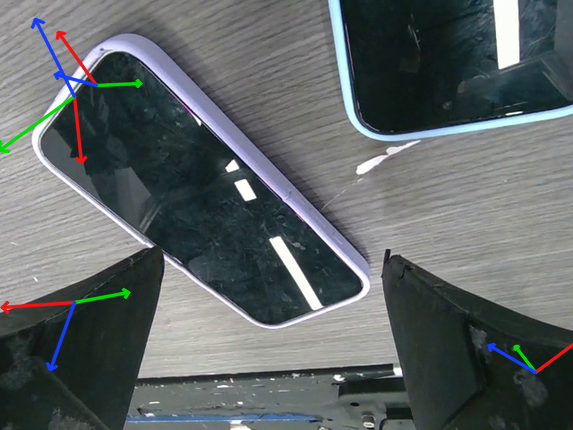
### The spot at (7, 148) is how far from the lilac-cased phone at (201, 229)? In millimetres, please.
97

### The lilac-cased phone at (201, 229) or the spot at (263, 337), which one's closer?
lilac-cased phone at (201, 229)

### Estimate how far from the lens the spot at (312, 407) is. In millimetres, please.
303

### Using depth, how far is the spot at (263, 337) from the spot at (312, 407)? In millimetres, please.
97

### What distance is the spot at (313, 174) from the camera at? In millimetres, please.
160

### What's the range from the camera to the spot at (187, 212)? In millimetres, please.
169

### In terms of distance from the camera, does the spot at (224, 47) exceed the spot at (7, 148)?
No.

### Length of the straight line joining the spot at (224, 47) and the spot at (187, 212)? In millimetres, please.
71

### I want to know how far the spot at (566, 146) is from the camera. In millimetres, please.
137

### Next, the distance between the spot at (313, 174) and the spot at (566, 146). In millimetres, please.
91

